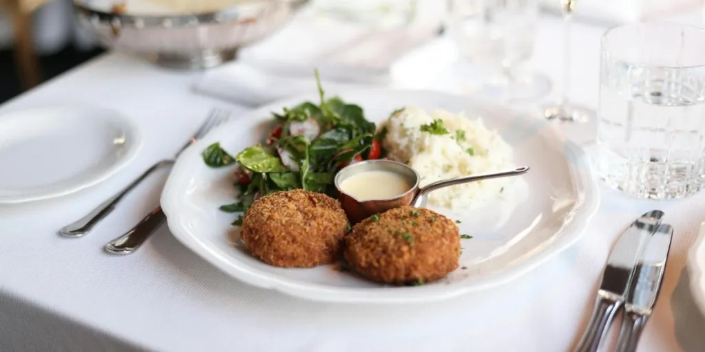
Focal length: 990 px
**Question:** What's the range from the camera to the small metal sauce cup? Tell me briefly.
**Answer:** Somewhere near 64.4 cm.

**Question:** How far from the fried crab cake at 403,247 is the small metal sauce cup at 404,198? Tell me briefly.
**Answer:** Somewhere around 7.0 cm.

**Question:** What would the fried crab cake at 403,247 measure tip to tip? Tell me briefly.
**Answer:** close to 6.9 cm

